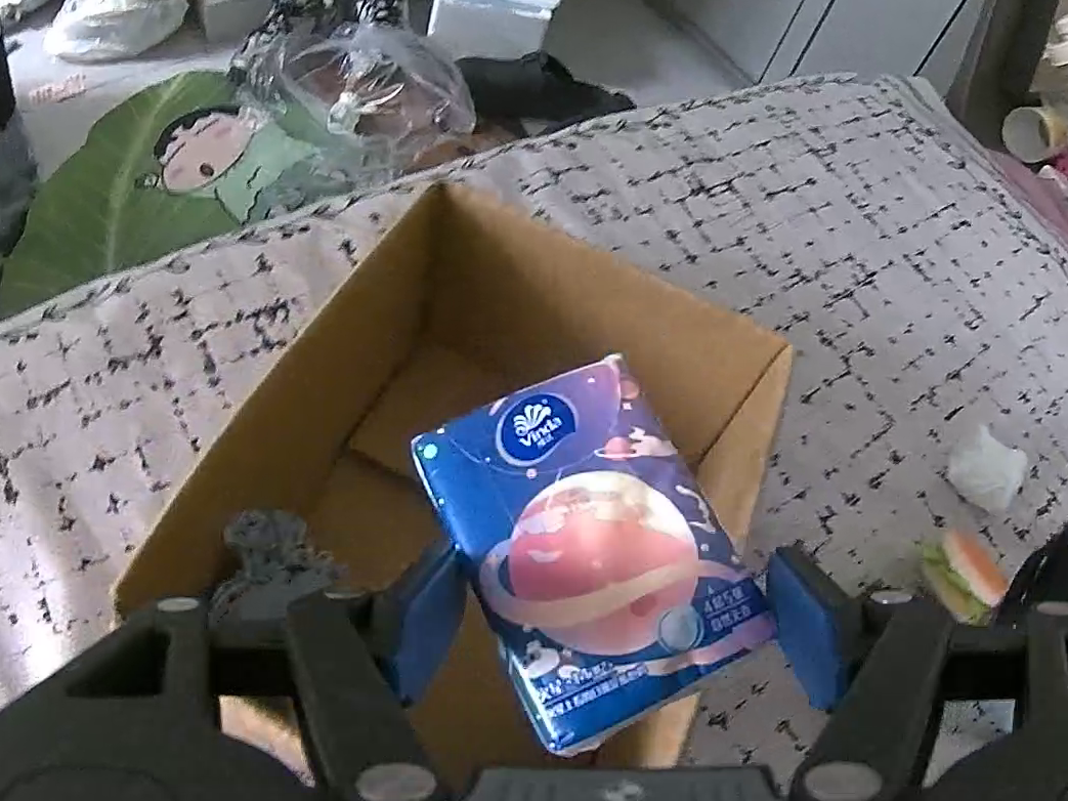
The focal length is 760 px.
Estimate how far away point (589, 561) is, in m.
0.129
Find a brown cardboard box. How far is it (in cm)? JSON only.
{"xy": [472, 302], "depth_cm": 30.7}
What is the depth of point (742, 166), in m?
0.470
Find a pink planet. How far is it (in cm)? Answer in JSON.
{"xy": [597, 529], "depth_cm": 13.2}
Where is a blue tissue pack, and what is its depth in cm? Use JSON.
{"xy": [614, 589], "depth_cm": 12.8}
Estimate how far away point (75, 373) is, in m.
0.269
